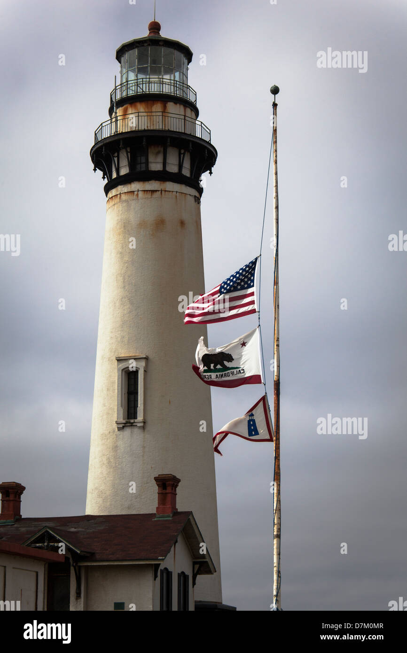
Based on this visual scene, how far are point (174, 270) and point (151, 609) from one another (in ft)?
44.0

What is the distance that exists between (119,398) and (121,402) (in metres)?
0.20

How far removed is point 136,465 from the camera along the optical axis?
35812 mm

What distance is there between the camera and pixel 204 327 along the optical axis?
3822cm

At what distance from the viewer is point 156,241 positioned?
1496 inches

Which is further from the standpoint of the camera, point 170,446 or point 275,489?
point 170,446

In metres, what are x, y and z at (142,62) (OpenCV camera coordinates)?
(-2.52, -10.86, 40.66)

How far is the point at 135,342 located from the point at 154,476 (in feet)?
16.8

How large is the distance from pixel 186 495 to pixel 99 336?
7197mm

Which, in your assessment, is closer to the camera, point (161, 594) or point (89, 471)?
point (161, 594)

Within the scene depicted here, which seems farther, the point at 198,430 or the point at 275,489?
the point at 198,430

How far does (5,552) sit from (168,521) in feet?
26.3

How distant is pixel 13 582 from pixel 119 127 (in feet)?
65.3

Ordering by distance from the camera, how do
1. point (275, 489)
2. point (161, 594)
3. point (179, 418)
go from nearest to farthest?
point (275, 489)
point (161, 594)
point (179, 418)

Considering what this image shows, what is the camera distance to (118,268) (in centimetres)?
3828

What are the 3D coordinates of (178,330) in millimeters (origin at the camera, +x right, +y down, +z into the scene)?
(-926, 132, 37156)

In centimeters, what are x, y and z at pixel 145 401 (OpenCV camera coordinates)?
(-214, 278, 3647)

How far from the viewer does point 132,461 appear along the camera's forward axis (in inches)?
1412

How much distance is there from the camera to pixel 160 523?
3250cm

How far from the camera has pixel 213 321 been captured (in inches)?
1052

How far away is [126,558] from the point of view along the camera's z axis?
98.0 ft

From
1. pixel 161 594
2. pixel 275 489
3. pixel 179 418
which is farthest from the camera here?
pixel 179 418

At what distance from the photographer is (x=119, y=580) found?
99.7 ft
